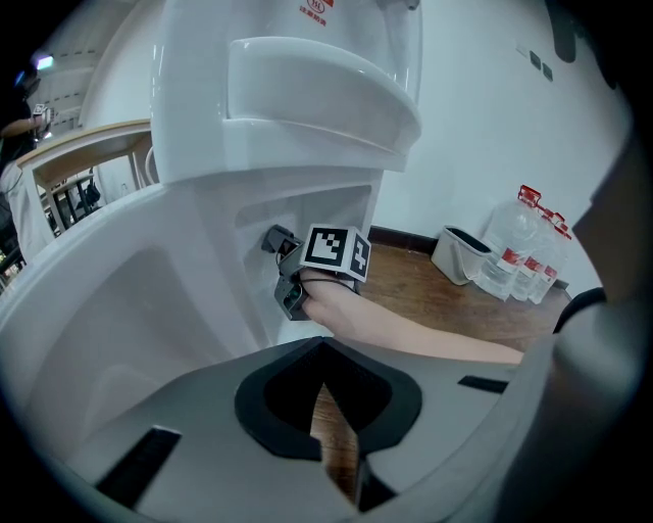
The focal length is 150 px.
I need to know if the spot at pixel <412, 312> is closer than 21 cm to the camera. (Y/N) N.
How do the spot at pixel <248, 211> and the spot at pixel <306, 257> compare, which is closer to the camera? The spot at pixel <306, 257>.
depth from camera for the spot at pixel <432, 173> 54.7 cm.
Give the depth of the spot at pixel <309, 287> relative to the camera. 22.7 cm.
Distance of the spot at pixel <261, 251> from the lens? 34.4 cm.
